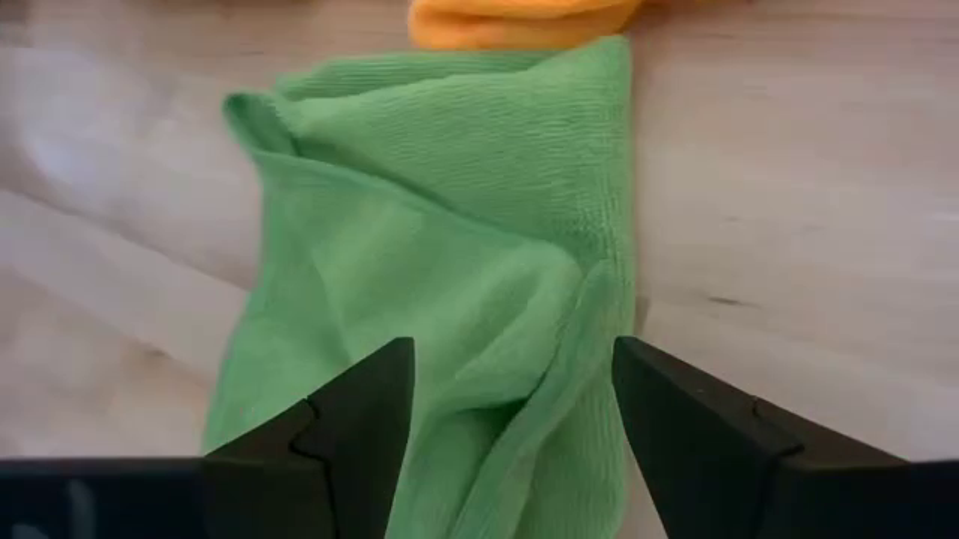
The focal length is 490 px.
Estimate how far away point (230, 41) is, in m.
0.248
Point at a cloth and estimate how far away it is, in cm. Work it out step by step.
Position in the image: (451, 23)
Edge pixels: (409, 24), (625, 24)
Apparent span = 625 − 409 = 216 px
True span ≈ 7.7 cm
Depth = focal length × true span / apparent span = 490 × 7.7 / 216 = 17.5 cm
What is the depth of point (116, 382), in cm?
26.2
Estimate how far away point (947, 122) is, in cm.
12.8
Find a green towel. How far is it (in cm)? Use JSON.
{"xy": [444, 163], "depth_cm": 17.3}
